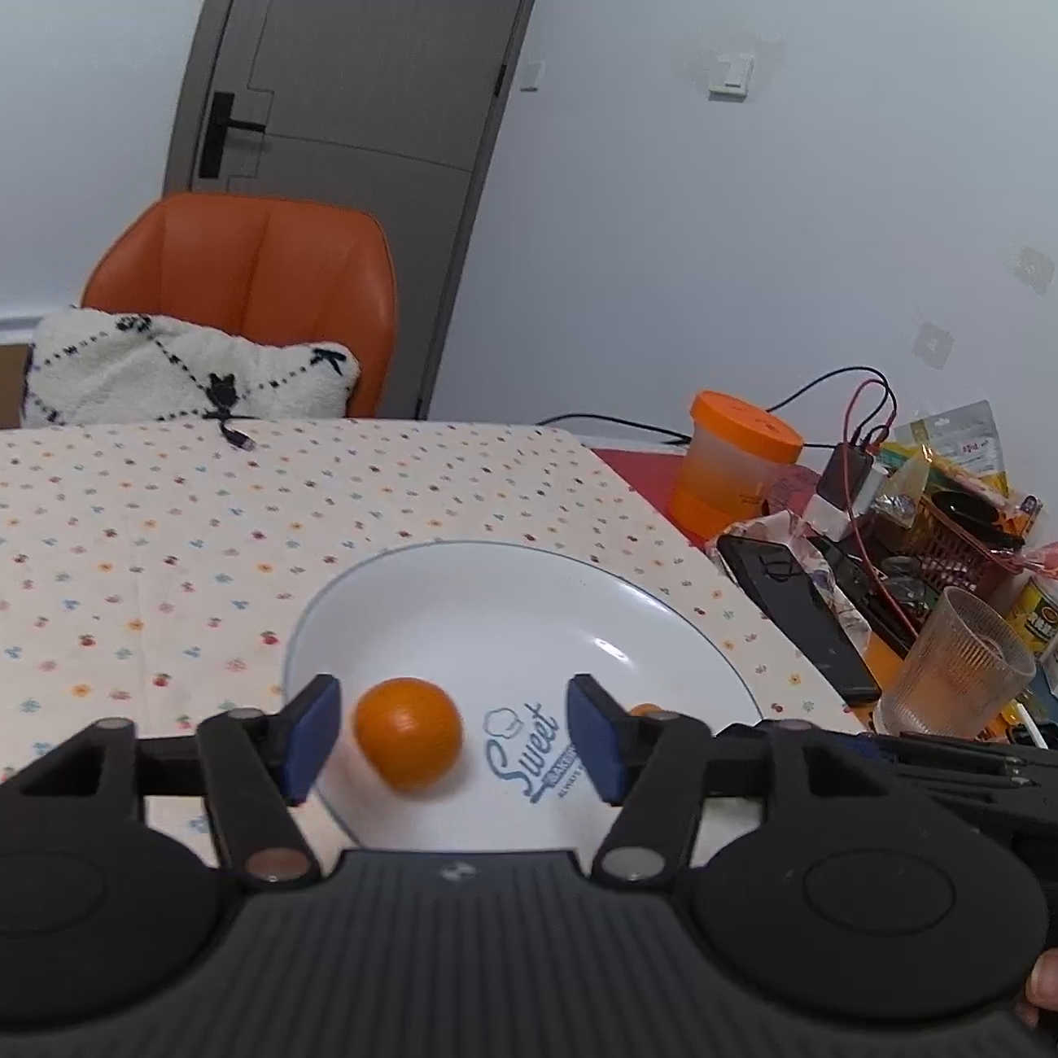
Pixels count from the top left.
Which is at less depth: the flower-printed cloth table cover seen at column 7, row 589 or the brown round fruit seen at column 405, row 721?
brown round fruit
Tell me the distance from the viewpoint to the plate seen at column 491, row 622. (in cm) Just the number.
30
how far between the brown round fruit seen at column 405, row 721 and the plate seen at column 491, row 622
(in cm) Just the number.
11
